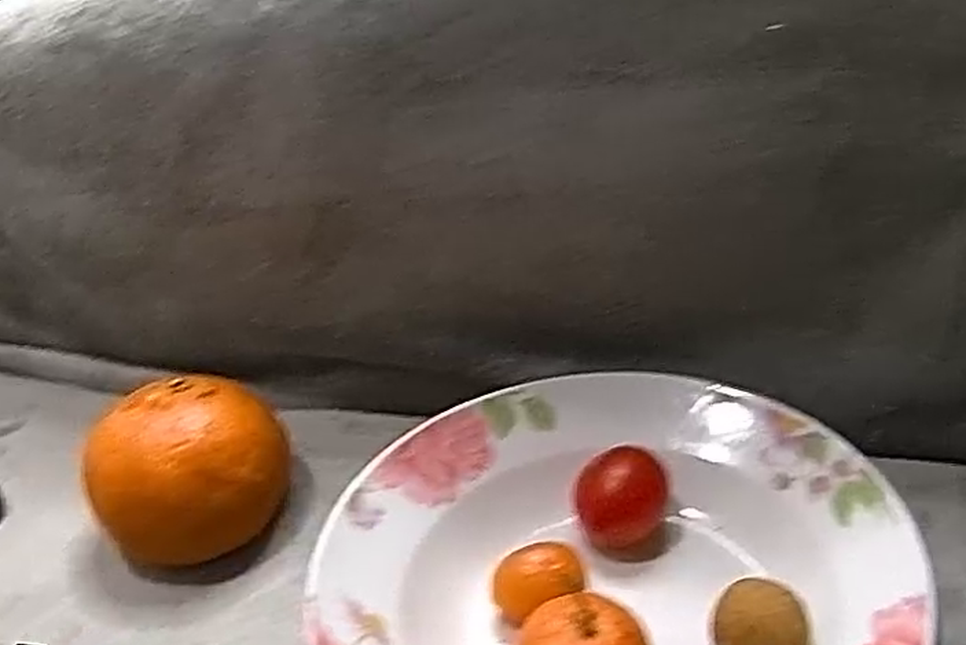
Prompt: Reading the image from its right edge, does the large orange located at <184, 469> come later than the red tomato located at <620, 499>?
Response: Yes.

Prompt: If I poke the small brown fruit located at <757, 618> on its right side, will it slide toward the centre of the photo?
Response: Yes.

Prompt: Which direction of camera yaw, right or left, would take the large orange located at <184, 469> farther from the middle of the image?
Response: Right.

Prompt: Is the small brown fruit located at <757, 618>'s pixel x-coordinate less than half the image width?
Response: No.

